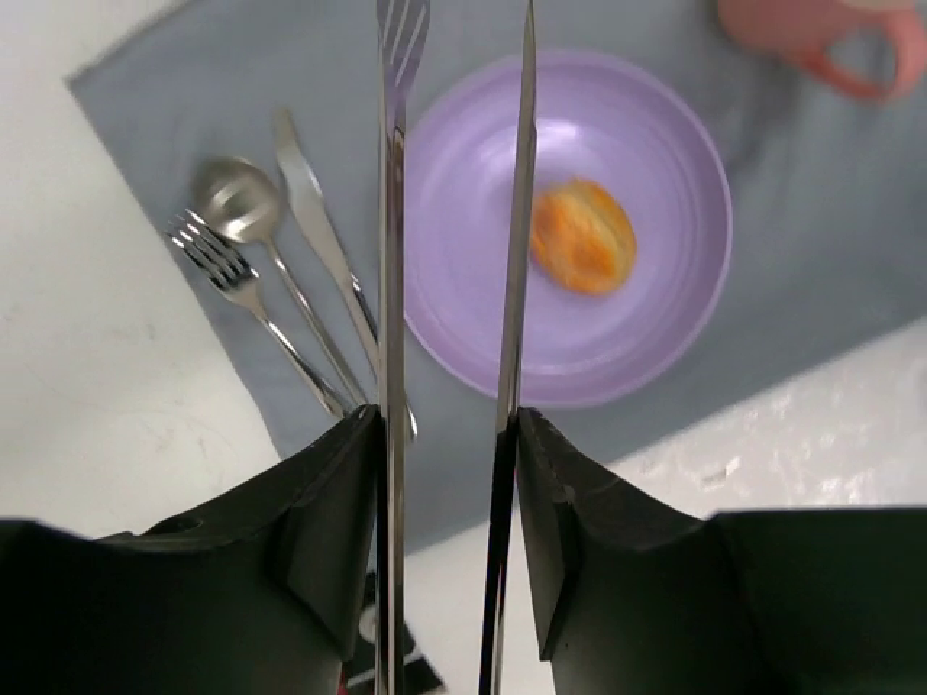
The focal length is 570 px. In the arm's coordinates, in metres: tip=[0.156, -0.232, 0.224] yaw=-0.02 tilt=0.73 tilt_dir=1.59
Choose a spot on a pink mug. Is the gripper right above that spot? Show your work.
Pink mug: pixel (811, 36)
Spot straight below the gripper: (468, 328)
Error right in the picture ≈ 0.173 m
Error up in the picture ≈ 0.150 m
Picture right, in the arm's axes = (cos(yaw), sin(yaw)) = (cos(-0.02), sin(-0.02)) = (1.000, -0.020)
Picture up, in the arm's axes = (-sin(yaw), cos(yaw)) = (0.020, 1.000)
Move = error right × picture right + error up × picture up = 0.173 × (1.000, -0.020) + 0.150 × (0.020, 1.000) = (0.176, 0.147) m
Target = tip + move = (0.156, -0.232) + (0.176, 0.147) = (0.332, -0.085) m
Length of the move = √(0.176² + 0.147²) = 0.229 m
Lined up (within 0.02 m)? 0.229 ≥ 0.02, so no
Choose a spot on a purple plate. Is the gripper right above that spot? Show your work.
Purple plate: pixel (464, 306)
Spot straight below the gripper: (468, 328)
Error right in the picture ≈ -0.002 m
Error up in the picture ≈ 0.014 m
Picture right, in the arm's axes = (cos(yaw), sin(yaw)) = (cos(-0.02), sin(-0.02)) = (1.000, -0.020)
Picture up, in the arm's axes = (-sin(yaw), cos(yaw)) = (0.020, 1.000)
Move = error right × picture right + error up × picture up = -0.002 × (1.000, -0.020) + 0.014 × (0.020, 1.000) = (-0.002, 0.014) m
Target = tip + move = (0.156, -0.232) + (-0.002, 0.014) = (0.154, -0.218) m
Length of the move = √((-0.002)² + 0.014²) = 0.014 m
Lined up (within 0.02 m)? 0.014 < 0.02, so yes
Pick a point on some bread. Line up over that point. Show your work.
Bread: pixel (584, 236)
Spot straight below the gripper: (468, 328)
Error right in the picture ≈ 0.063 m
Error up in the picture ≈ 0.053 m
Picture right, in the arm's axes = (cos(yaw), sin(yaw)) = (cos(-0.02), sin(-0.02)) = (1.000, -0.020)
Picture up, in the arm's axes = (-sin(yaw), cos(yaw)) = (0.020, 1.000)
Move = error right × picture right + error up × picture up = 0.063 × (1.000, -0.020) + 0.053 × (0.020, 1.000) = (0.064, 0.052) m
Target = tip + move = (0.156, -0.232) + (0.064, 0.052) = (0.220, -0.180) m
Length of the move = √(0.064² + 0.052²) = 0.082 m
Lined up before the move (within 0.02 m)? 0.082 ≥ 0.02, so no
